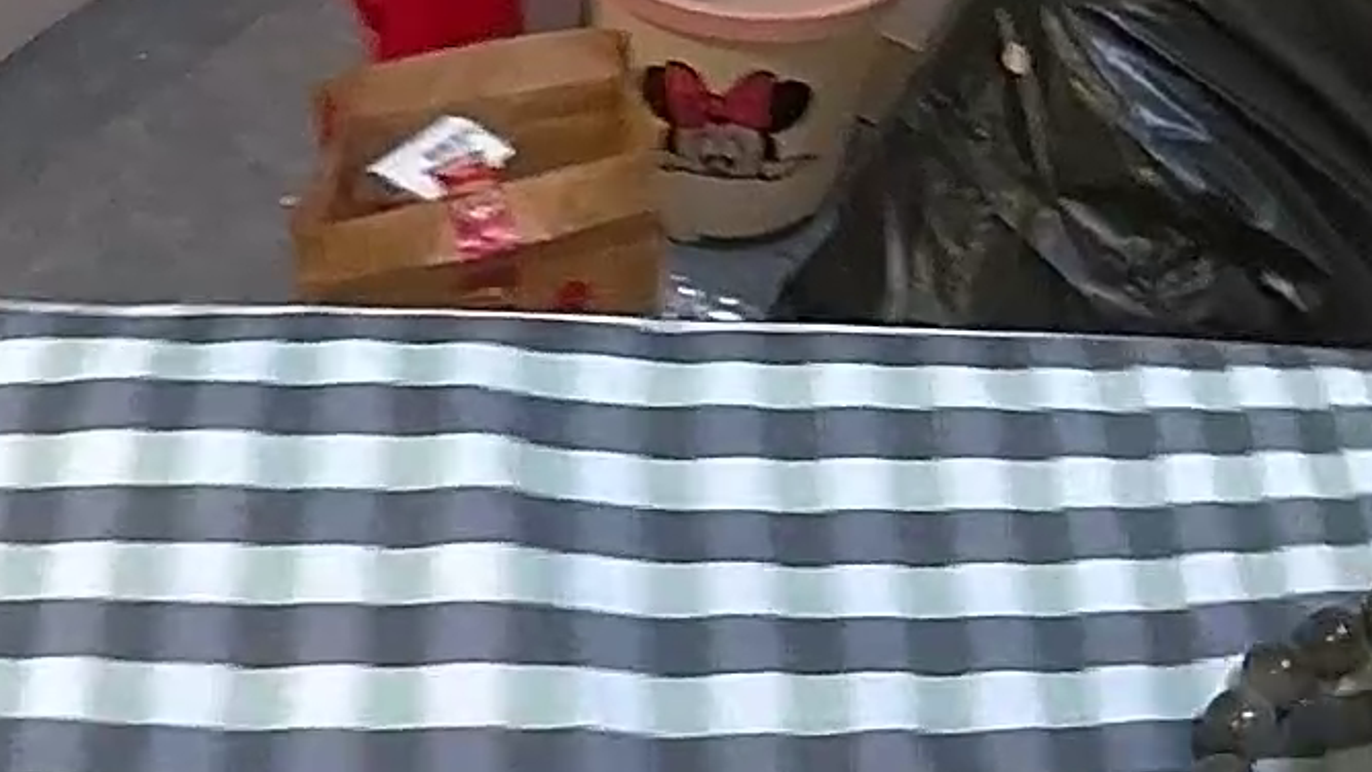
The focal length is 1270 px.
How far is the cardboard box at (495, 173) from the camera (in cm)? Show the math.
Actual span ~ 17.9 cm
Edges: (317, 173), (656, 173)
Span in pixels = 656 - 317 = 339 px
Depth = focal length * actual span / span in pixels = 1270 * 17.9 / 339 = 67.1 cm
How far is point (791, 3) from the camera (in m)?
0.884
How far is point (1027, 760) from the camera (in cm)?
17.5
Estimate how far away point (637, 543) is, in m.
0.191
